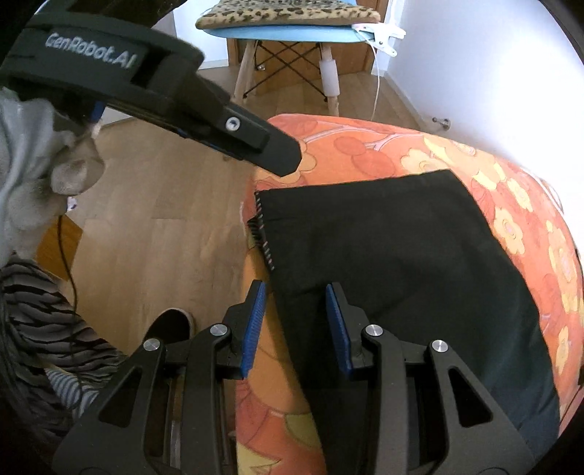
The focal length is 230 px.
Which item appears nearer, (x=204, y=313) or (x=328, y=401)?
(x=328, y=401)

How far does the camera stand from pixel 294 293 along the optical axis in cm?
11.7

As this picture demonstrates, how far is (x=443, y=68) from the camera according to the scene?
597mm

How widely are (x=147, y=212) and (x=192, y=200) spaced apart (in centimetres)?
17.0

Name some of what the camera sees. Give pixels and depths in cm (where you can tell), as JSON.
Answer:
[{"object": "pants", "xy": [394, 263], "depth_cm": 12.8}, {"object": "leopard cushion", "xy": [288, 16]}]

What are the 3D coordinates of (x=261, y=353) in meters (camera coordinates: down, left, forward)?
(0.062, 0.017, 0.103)

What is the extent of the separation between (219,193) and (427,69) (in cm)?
109.6

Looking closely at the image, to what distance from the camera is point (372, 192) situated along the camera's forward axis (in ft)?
0.524

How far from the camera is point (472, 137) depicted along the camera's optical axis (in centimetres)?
53.3

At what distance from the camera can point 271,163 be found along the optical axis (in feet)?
0.248

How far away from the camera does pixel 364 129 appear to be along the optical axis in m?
0.210

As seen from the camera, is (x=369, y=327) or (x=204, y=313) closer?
(x=369, y=327)

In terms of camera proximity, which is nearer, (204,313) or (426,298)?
(426,298)

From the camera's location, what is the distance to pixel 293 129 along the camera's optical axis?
0.203 metres

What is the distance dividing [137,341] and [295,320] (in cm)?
60.0

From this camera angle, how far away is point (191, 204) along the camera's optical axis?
2.111 ft

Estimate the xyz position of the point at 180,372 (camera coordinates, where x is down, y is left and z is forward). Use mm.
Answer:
(50, 41, 61)

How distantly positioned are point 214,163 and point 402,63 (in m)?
1.213
